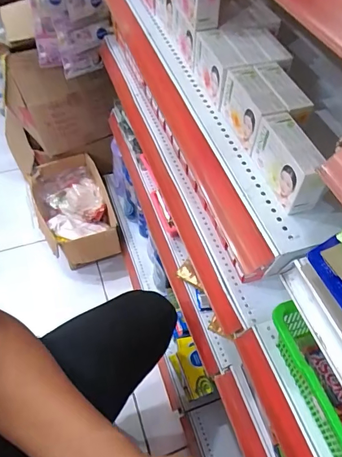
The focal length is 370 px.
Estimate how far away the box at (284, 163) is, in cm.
39.5
